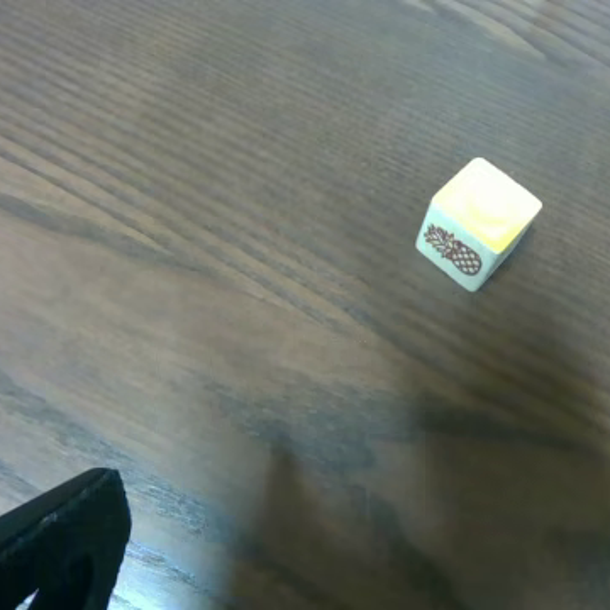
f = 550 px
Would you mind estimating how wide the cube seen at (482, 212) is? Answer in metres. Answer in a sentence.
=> The cube seen at (482, 212) measures 0.031m across.
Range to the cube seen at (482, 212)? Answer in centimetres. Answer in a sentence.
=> The depth of the cube seen at (482, 212) is 18.3cm.
